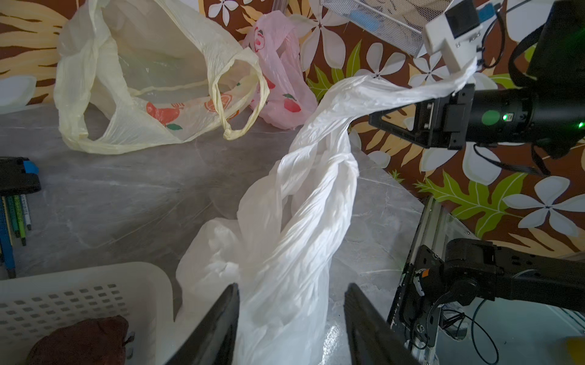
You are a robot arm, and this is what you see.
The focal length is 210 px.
To reach the white basket near (47, 302), how far do I go left or right, up or down, forward or back?
Options: left by 8.7 in / up by 3.5 in / forward by 2.3 in | right by 8.7 in / down by 3.5 in / forward by 2.3 in | right by 8.7 in / up by 3.5 in / forward by 2.3 in | left by 8.7 in / down by 3.5 in / forward by 2.3 in

left by 8.7 in / down by 3.5 in / forward by 2.3 in

